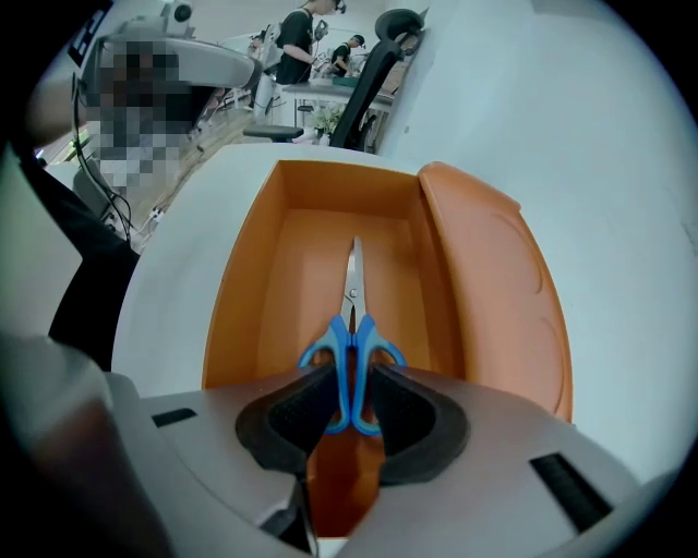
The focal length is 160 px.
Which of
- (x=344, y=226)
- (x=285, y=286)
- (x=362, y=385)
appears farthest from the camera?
(x=344, y=226)

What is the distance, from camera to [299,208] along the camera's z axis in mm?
197

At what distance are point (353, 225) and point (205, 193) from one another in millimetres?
259

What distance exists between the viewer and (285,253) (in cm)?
17.2

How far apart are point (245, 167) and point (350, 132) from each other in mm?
661

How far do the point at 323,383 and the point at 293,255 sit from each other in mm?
129

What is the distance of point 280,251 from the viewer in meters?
0.172

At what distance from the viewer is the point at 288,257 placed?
0.559 ft

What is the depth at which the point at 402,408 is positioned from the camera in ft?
0.237

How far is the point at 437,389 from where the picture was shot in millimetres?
64

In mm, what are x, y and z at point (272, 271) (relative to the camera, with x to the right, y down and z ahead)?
(-81, -8, 163)

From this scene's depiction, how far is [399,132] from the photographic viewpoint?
516 mm

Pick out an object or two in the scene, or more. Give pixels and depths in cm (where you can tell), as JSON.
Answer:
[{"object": "open orange container", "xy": [279, 271], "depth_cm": 16.3}, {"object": "scissors", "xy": [351, 327]}]

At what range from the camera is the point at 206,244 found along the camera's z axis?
0.557 feet

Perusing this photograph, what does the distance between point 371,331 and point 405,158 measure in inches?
29.46

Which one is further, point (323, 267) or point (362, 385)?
point (323, 267)

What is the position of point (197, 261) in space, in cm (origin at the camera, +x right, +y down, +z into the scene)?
(-18.7, -2.3, 16.0)

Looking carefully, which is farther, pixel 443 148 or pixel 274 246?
pixel 443 148
